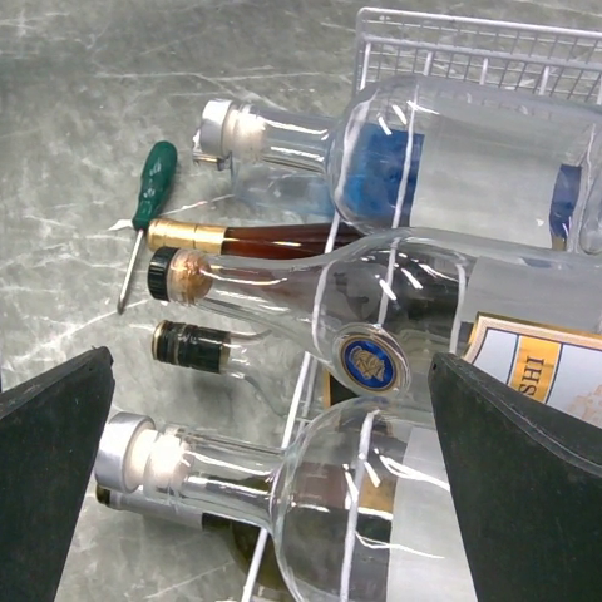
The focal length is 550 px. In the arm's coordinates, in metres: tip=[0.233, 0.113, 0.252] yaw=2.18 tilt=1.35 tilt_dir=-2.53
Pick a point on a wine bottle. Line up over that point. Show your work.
Wine bottle: pixel (601, 332)
Going straight down, the gripper lands at: (280, 441)
Error right in the image: about 0.128 m
Error up in the image: about 0.034 m
Image right, in the arm's axes = (cos(yaw), sin(yaw)) = (cos(2.18), sin(2.18)) = (-0.572, 0.820)
Image up, in the arm's axes = (-sin(yaw), cos(yaw)) = (-0.820, -0.572)
Move = error right * image right + error up * image up = 0.128 * (-0.572, 0.820) + 0.034 * (-0.820, -0.572) = (-0.101, 0.086) m
Target = tip + move = (0.233, 0.113) + (-0.101, 0.086) = (0.132, 0.199) m
Distance to move = sqrt((-0.101)^2 + 0.086^2) = 0.133 m
Lined up before moving (within 0.02 m)? 0.133 >= 0.02, so no
